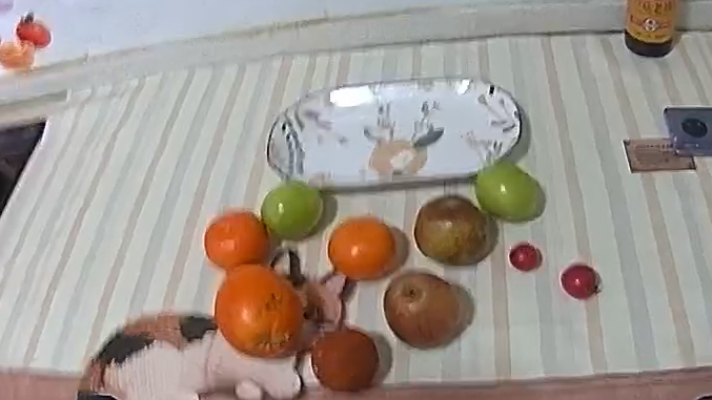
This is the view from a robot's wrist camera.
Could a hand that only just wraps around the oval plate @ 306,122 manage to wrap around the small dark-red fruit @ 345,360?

Yes.

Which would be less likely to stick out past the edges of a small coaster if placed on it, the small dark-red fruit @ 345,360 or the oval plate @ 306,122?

The small dark-red fruit.

